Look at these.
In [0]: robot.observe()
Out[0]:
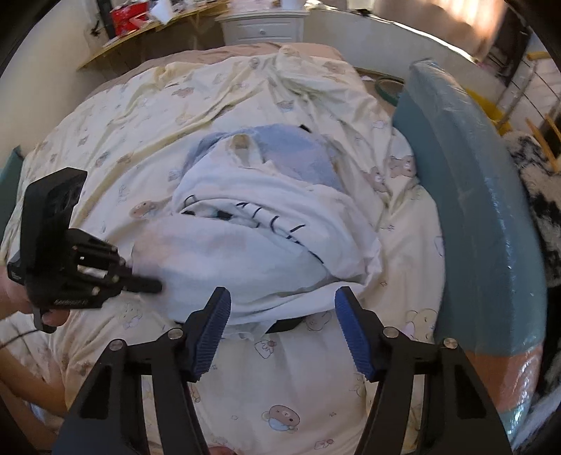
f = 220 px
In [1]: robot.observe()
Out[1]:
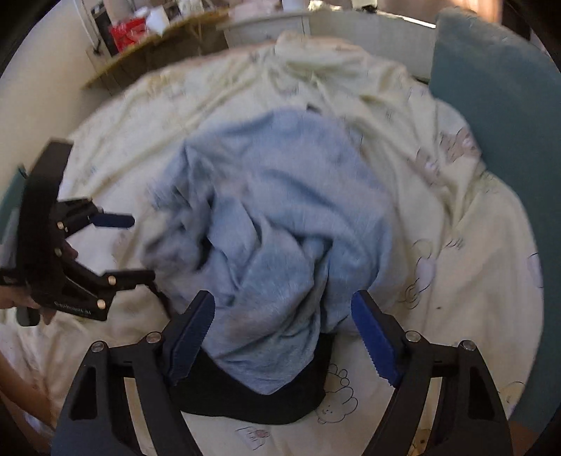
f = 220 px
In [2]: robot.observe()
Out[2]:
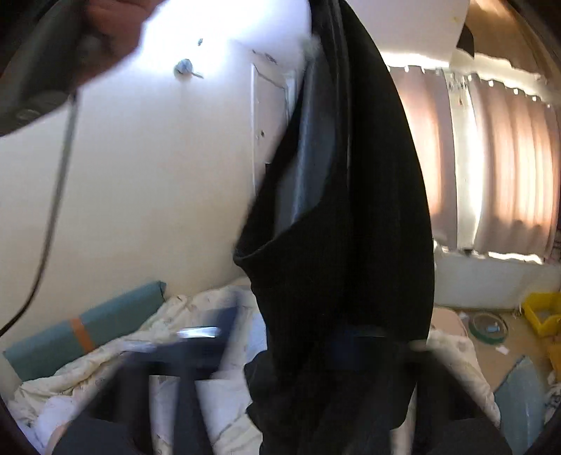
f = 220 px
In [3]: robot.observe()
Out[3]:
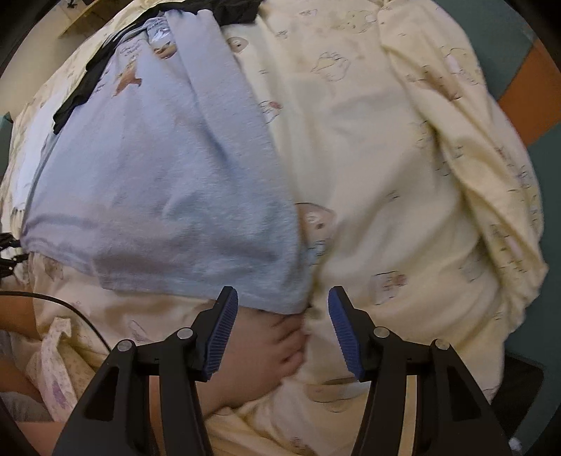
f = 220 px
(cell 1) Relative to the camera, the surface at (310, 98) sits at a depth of 31.1 cm.
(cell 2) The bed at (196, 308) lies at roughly 97.8 cm from the camera.
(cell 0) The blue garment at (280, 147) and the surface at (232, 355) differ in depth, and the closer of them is the surface at (232, 355).
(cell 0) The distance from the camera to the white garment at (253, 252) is 20.3 cm.
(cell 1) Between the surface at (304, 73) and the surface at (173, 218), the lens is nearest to the surface at (173, 218).
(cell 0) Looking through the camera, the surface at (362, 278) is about 25.5 cm away.
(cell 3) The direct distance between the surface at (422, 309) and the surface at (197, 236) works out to 14.7 cm.
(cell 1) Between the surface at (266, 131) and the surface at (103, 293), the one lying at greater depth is the surface at (266, 131).
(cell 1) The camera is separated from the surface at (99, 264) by 26.7 cm.
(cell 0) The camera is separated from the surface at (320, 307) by 22.1 cm.
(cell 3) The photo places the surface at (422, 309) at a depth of 10.3 cm.
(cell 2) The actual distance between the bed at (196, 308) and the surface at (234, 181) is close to 85.6 cm.
